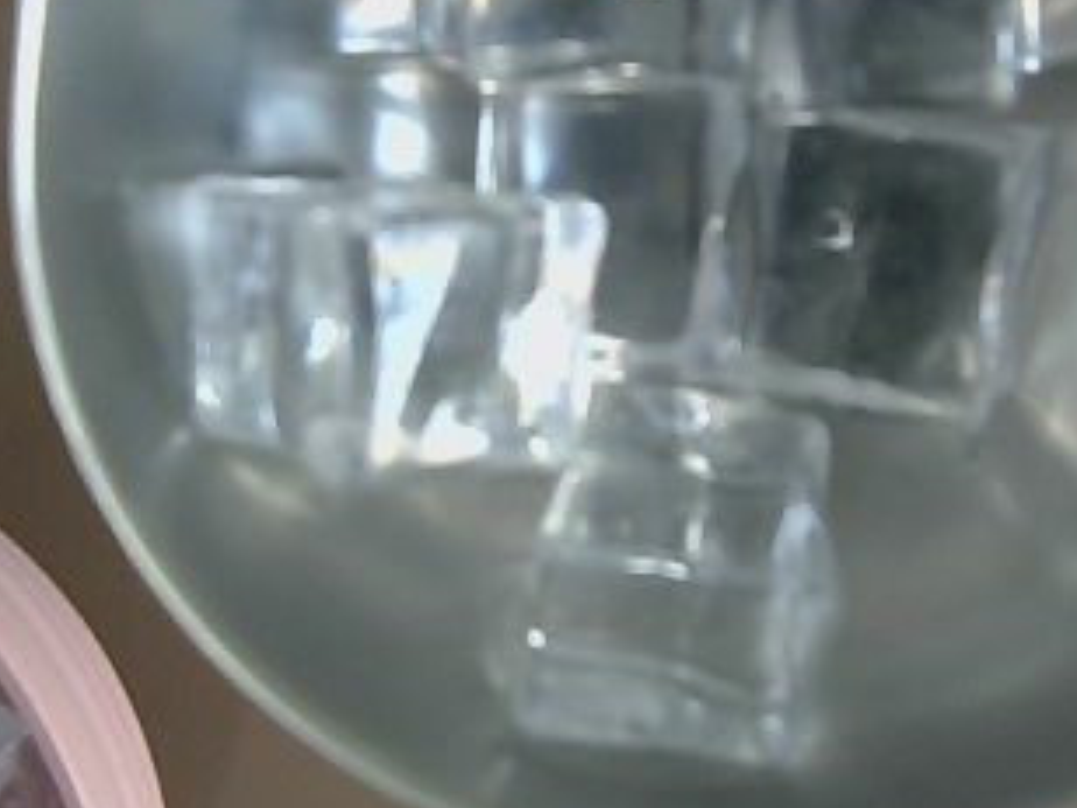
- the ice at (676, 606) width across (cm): 2
